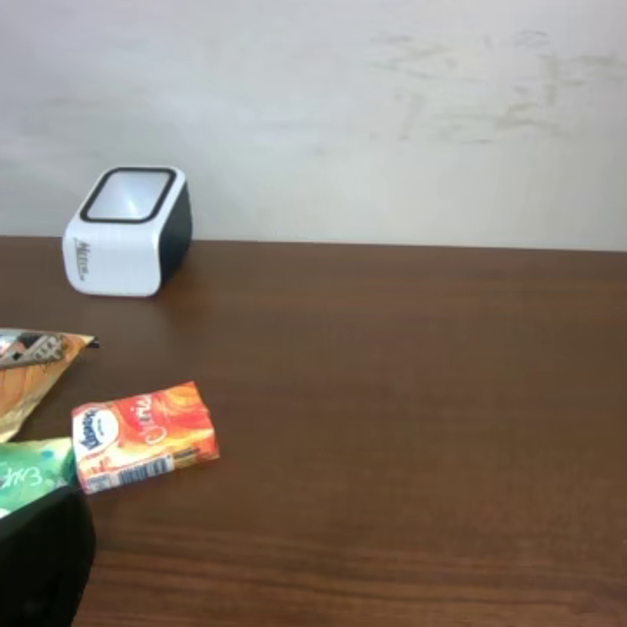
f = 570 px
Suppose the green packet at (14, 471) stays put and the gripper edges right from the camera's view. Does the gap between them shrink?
no
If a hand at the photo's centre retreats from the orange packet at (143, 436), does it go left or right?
right
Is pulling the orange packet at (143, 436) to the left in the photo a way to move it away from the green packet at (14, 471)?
no
